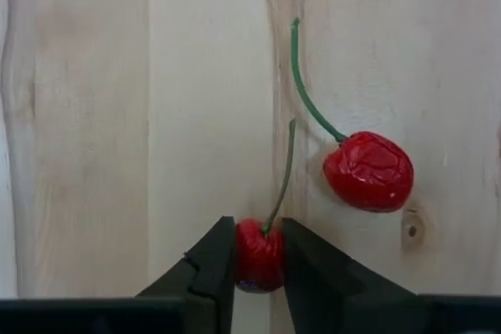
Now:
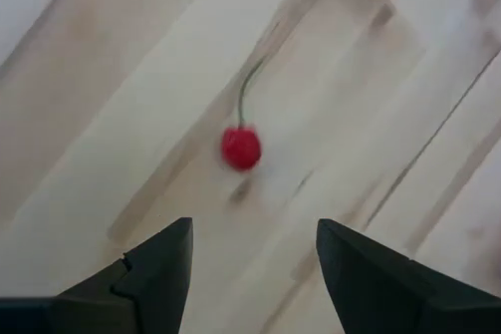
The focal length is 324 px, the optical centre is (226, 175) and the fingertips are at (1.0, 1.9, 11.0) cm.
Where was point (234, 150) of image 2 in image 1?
[360, 181]
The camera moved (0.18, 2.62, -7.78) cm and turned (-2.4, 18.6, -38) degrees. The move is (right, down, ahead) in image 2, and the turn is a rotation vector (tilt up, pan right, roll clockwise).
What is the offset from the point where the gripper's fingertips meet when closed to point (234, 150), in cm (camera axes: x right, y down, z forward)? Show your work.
Same point in image 1: (360, 181)
Lens distortion: small
With the camera's turn undone = (360, 181) rotated by (2.4, -18.6, 38) degrees = (230, 211)
Shift in y = 211 - 150 = 61 px
Pixels from centre = 211 - 175 = 36 px
Depth = (focal length * move down - pixels from centre * move ahead) / shift = (324 * 2.62 - 36 * (-7.78)) / 61 = (848.88 - (-280.08)) / 61 = 1128.96 / 61 = 18.5 cm
Right of the camera = (x - centre x) * depth / focal length = (234 - 226) * 18.5 / 324 = 0.5 cm
Down from the camera = (y - centre y) * depth / focal length = (150 - 175) * 18.5 / 324 = -1.4 cm
Offset = (right, down, depth) - fingertips = (0.5, -1.4, 18.5) - (1.0, 1.9, 11.0) = (-0.5, -3.3, 7.5) cm
Is that point where the fingertips would close? no
